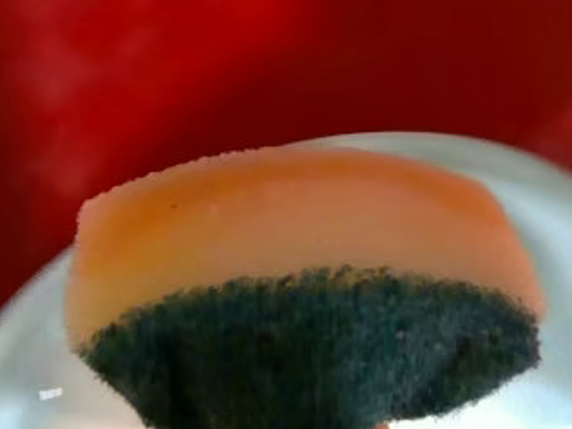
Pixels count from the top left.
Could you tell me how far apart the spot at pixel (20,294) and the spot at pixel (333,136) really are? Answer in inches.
2.9 inches.
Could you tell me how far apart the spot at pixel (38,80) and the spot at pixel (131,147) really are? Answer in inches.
0.8 inches.
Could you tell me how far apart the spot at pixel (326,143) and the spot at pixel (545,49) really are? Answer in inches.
2.2 inches.
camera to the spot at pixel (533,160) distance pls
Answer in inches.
5.6 inches.
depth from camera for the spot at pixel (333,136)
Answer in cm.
13.0 centimeters.
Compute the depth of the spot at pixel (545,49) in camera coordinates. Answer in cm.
13.4 centimeters.
